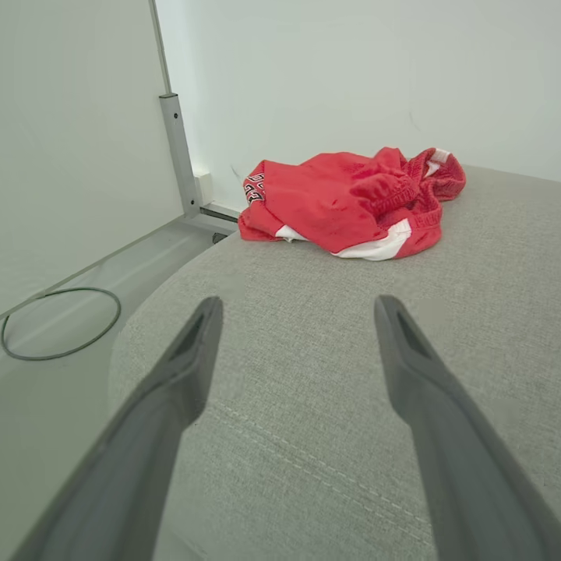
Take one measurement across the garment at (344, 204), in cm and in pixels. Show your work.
True size ≈ 18.4 cm
Edges: (248, 204), (440, 204)
Size in the image = 440 − 248 = 192 px
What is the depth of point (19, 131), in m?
0.609
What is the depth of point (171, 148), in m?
0.897
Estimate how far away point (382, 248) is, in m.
0.311
